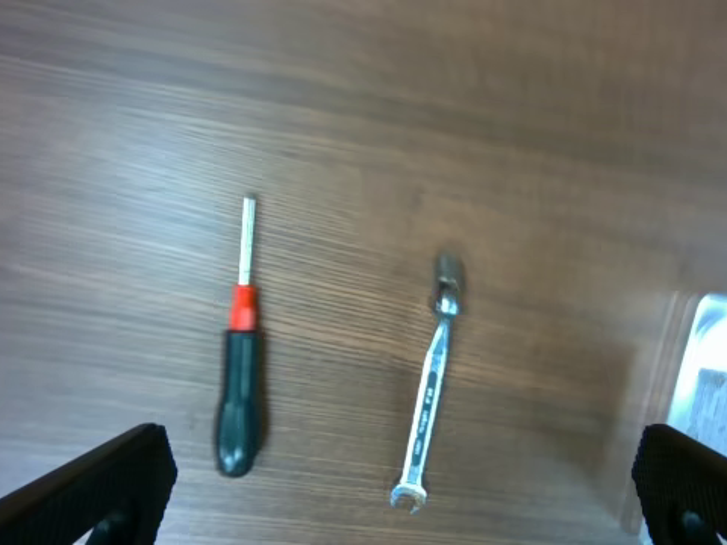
**Question:** If the end effector travels 68 mm straight along where it's pointed, does it stop short of the red-handled screwdriver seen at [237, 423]? Reply YES or NO.
**Answer:** YES

**Question:** Horizontal and vertical move so the jaws point at the wrench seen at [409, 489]? Give it in millimeters.
**Answer:** 1 mm right and 160 mm down

**Question:** how far ahead along the gripper direction is the wrench
Give it in millimeters.
**Answer:** 125 mm

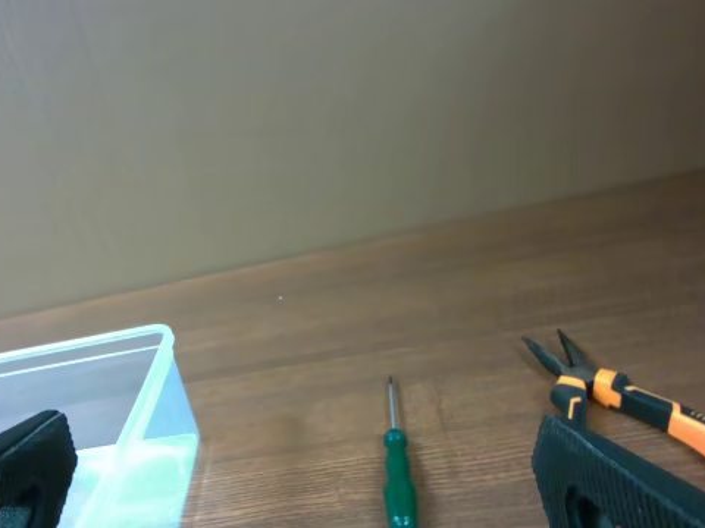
**Question:** If the end effector travels 100 mm straight along where it's pointed, does it stop short of the pliers seen at [585, 382]? Reply YES or NO.
**Answer:** YES

**Question:** Horizontal and vertical move so the jaws point at the screwdriver? Give it in millimeters.
**Answer:** 53 mm right and 157 mm down

**Question:** how far ahead along the gripper direction is the screwdriver
Give it in millimeters.
**Answer:** 122 mm

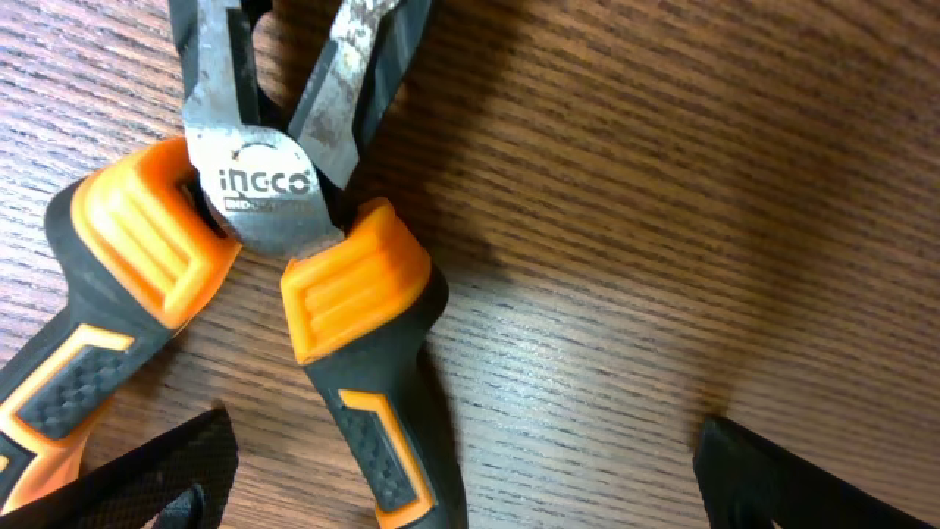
**Question:** Horizontal and vertical move so the jaws point at the pliers? Give it in millimeters.
**Answer:** 36 mm left and 52 mm up

